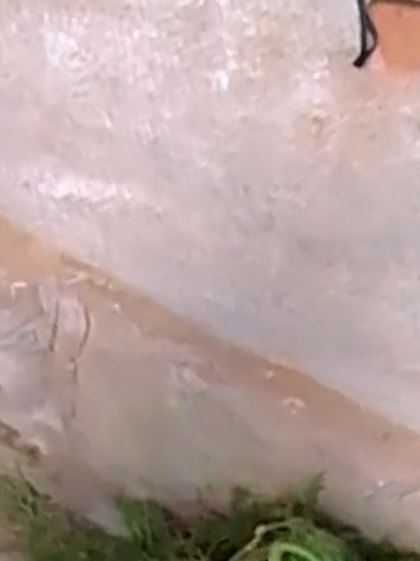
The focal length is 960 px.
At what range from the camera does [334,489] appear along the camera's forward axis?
0.86 meters

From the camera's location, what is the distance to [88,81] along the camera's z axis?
35.93 inches

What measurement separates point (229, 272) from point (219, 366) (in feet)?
0.29

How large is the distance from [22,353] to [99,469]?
0.15m

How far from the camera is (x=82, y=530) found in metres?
1.00

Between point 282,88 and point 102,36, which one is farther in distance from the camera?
point 102,36

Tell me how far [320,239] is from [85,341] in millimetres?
291

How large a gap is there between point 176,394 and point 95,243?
6.86 inches

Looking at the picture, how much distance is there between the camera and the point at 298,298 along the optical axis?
34.21 inches

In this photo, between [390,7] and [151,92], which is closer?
[390,7]

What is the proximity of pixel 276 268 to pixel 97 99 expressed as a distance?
0.23 metres

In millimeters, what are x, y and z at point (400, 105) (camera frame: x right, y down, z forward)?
(141, -128, 740)

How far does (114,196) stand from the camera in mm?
950

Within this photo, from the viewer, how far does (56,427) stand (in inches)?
41.57

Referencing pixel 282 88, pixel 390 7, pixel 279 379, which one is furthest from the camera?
pixel 279 379

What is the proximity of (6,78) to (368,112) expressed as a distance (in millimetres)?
402

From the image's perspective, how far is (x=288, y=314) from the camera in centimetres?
88.0

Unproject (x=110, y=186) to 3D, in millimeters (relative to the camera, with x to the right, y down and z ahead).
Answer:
(-99, -92, 949)

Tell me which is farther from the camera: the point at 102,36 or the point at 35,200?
the point at 35,200

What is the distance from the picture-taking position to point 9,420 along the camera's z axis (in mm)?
1086

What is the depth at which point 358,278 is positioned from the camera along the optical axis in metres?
0.82

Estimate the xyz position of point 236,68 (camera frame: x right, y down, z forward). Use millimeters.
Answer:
(21, -171, 807)

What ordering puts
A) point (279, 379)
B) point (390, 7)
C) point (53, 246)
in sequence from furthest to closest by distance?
1. point (53, 246)
2. point (279, 379)
3. point (390, 7)
